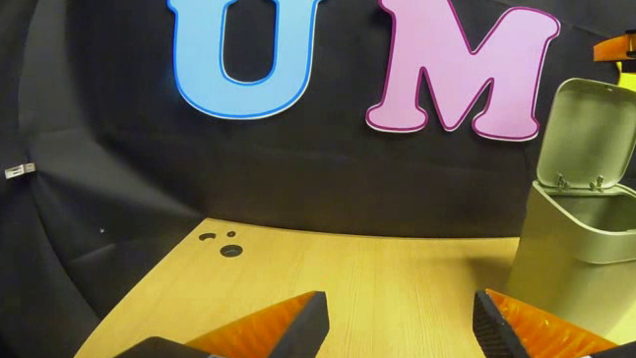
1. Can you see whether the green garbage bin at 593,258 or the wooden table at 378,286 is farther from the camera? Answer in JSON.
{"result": "wooden table"}
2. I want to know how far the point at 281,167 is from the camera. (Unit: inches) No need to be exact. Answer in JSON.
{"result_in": 24}
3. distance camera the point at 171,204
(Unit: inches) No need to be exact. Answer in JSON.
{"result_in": 27}
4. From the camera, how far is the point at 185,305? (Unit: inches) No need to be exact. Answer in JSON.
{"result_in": 19}
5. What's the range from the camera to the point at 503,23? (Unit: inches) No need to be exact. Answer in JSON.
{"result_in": 17}
